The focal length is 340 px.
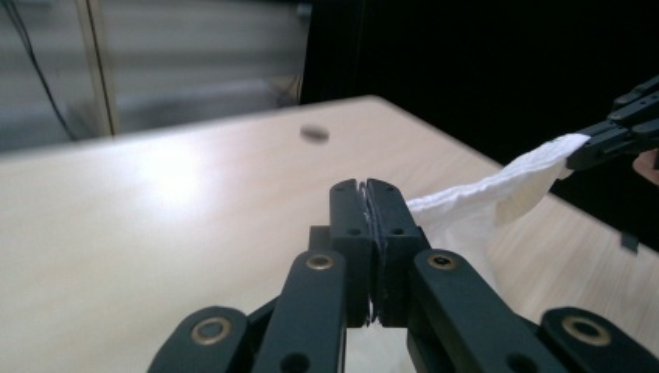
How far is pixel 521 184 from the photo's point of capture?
0.234 meters

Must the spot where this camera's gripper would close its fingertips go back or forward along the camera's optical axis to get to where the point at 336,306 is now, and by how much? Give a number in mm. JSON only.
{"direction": "back", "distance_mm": 55}

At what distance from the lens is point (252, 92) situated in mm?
2086

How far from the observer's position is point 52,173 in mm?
356

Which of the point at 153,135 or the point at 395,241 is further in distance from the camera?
the point at 153,135

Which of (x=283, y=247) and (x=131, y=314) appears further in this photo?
(x=283, y=247)

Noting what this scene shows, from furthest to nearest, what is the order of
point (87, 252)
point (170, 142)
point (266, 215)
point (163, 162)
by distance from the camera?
point (170, 142) > point (163, 162) > point (266, 215) > point (87, 252)

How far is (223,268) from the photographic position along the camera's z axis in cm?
30.6

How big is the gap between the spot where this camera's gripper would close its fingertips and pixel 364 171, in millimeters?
378

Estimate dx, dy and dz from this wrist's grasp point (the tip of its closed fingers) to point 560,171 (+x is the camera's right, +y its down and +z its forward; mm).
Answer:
(164, -19, 139)

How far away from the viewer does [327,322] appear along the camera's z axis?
5.5cm

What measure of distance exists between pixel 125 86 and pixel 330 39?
852 millimetres

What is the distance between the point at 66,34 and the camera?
1.131 metres

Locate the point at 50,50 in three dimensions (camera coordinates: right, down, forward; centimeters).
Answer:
(-94.0, -45.9, 112.7)

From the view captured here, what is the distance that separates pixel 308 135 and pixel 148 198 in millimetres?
259

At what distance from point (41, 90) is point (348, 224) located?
1549 mm

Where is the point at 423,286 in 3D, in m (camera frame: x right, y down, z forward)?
(0.018, 0.019, 0.065)

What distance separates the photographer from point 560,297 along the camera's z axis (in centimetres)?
36.6

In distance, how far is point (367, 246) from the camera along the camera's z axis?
7.9 cm

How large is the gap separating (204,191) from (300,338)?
35.8cm

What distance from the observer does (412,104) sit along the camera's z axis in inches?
48.68

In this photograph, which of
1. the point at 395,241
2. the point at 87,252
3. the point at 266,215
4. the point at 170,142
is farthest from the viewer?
the point at 170,142

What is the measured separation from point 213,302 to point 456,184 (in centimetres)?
39.0

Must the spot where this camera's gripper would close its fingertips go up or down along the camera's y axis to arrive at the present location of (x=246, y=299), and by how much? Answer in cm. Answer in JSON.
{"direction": "down", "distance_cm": 8.8}

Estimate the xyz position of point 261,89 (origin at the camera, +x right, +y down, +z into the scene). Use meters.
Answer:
(-0.427, -0.614, 2.122)

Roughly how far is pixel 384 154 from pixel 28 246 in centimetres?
44.3

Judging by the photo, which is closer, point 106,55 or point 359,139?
point 359,139
